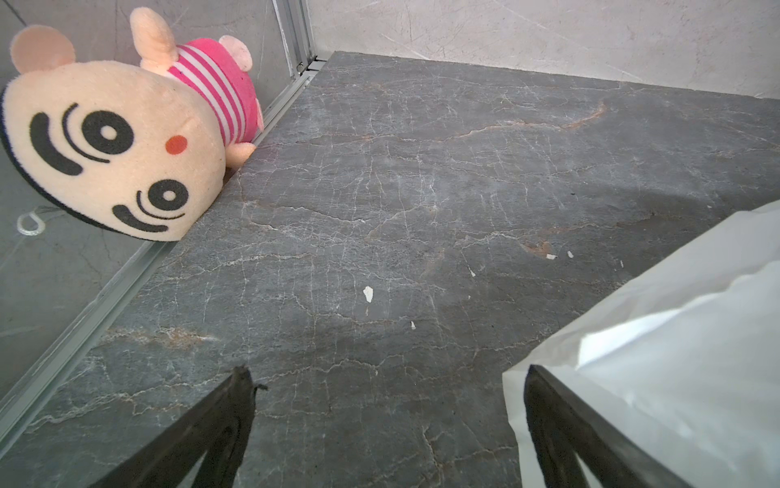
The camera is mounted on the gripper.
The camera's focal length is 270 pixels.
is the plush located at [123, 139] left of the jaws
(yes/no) Yes.
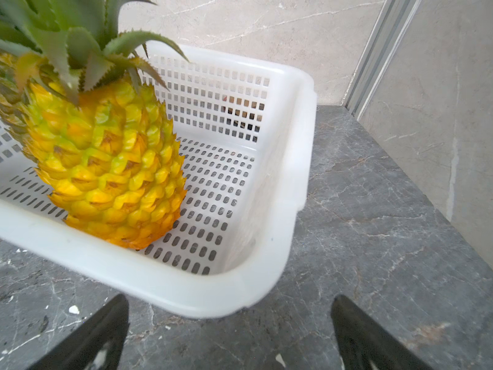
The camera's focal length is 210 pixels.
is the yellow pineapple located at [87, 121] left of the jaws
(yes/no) Yes.
